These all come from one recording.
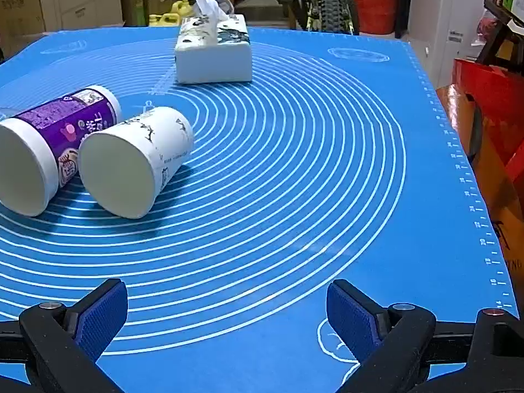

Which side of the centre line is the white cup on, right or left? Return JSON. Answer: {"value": "left"}
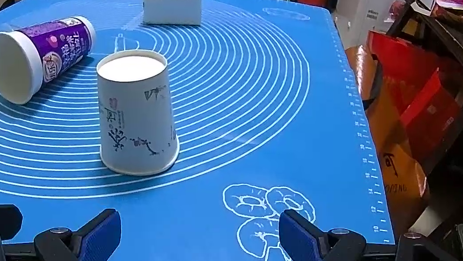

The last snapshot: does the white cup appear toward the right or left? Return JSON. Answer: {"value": "left"}
